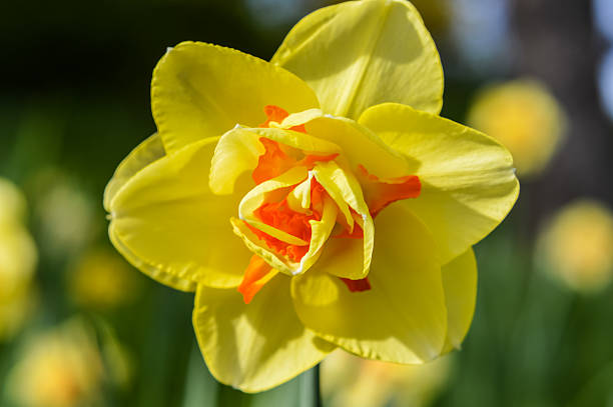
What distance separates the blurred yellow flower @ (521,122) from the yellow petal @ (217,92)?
18.9 inches
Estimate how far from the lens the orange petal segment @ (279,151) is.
7.9 inches
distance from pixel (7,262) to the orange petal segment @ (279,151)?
8.6 inches
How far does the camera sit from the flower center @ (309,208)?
7.7 inches
